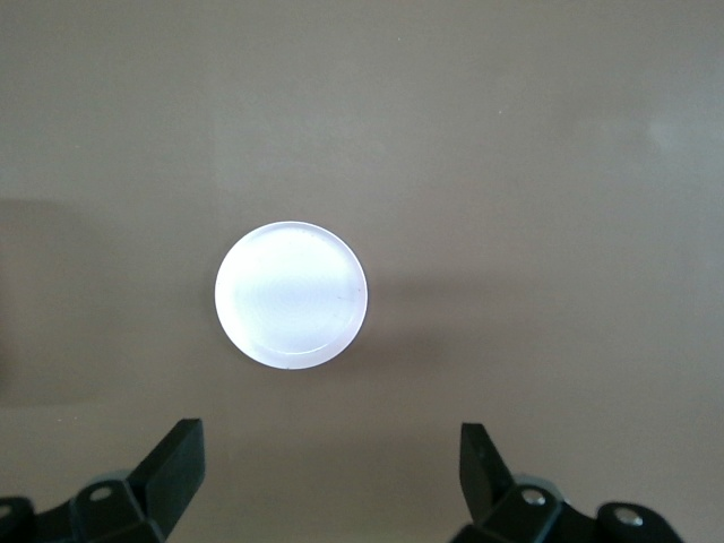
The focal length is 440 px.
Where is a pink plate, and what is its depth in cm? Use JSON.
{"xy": [290, 293], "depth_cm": 55.4}
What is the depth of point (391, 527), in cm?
61.5
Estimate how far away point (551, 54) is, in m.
0.534
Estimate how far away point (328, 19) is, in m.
0.511
